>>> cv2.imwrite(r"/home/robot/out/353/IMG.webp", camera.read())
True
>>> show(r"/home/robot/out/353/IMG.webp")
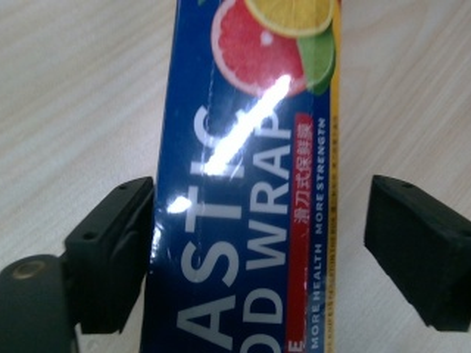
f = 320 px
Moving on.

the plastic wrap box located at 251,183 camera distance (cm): 8.1
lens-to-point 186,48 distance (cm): 8.4
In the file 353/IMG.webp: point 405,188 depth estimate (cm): 8.7
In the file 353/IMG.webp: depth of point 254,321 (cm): 7.6
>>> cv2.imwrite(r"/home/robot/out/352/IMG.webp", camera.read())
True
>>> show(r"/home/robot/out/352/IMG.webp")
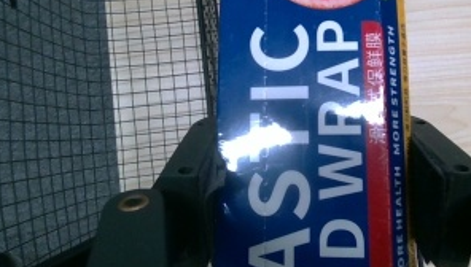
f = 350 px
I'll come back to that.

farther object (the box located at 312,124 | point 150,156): point 150,156
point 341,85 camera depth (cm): 8.1
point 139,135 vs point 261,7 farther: point 139,135
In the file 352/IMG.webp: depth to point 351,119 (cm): 8.0
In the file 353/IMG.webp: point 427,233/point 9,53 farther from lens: point 9,53
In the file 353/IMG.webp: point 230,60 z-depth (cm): 8.6
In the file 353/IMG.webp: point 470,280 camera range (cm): 6.7
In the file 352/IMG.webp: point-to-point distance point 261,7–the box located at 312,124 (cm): 3.3
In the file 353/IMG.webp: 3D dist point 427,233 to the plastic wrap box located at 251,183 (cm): 4.2
